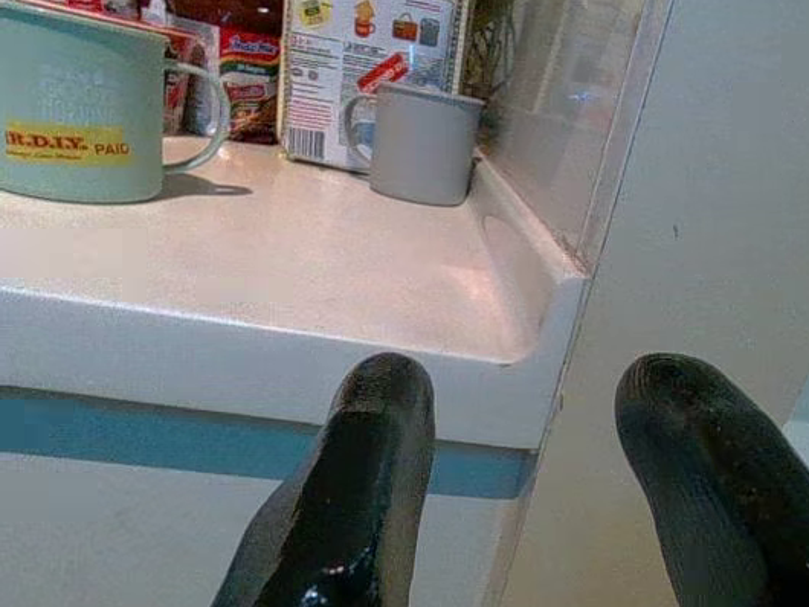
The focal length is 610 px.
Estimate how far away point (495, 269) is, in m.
0.323
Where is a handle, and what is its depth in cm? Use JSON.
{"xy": [199, 160], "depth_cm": 36.9}
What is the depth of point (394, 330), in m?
0.228
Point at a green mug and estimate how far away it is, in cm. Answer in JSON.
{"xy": [80, 75], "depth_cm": 27.4}
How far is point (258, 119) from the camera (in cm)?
59.1
